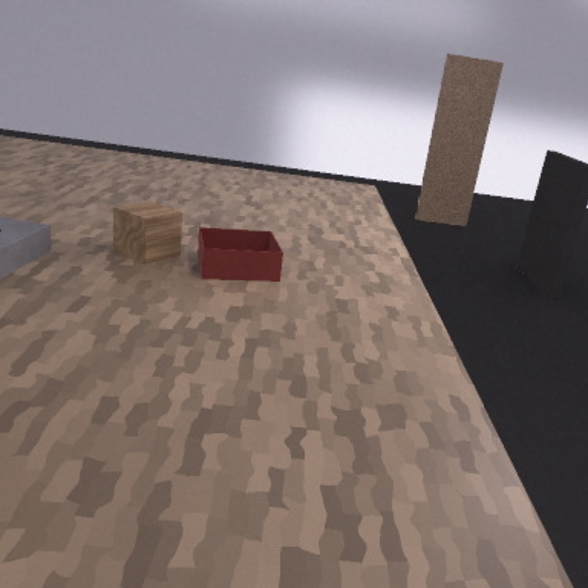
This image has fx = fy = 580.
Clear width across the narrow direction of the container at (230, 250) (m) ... 0.09 meters
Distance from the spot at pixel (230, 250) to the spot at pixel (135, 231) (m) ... 0.14 meters
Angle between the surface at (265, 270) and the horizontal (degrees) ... 90°
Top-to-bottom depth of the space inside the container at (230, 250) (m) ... 0.04 meters
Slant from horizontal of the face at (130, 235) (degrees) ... 90°
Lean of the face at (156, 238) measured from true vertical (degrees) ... 0°
